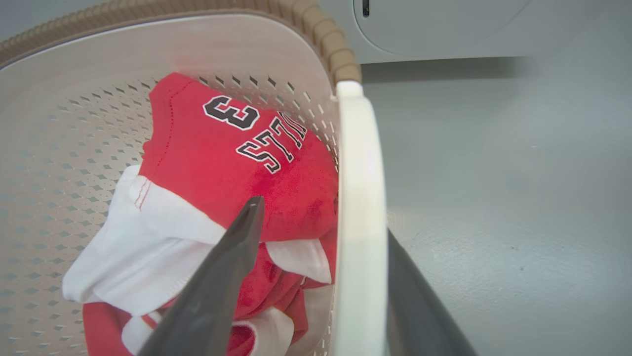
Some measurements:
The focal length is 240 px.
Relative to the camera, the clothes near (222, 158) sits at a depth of 12 centimetres.
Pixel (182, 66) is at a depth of 15 centimetres.
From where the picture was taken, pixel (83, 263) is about 14 centimetres away.
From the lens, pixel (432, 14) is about 16 centimetres away.
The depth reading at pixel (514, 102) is 21 centimetres.
